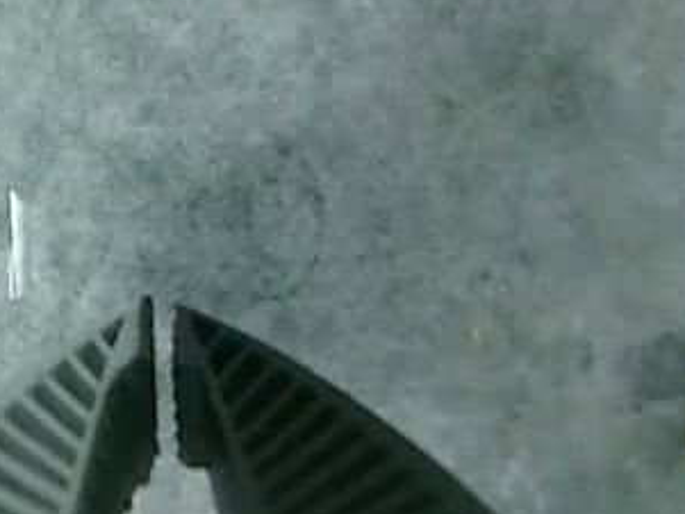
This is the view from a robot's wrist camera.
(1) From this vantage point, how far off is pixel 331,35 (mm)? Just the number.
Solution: 136
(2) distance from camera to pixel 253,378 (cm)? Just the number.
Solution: 11.7
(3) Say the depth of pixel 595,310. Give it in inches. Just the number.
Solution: 6.1
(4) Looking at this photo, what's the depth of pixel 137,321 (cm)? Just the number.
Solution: 12.1
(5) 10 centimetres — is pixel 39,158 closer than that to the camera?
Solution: No
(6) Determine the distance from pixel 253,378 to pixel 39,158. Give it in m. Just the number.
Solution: 0.044
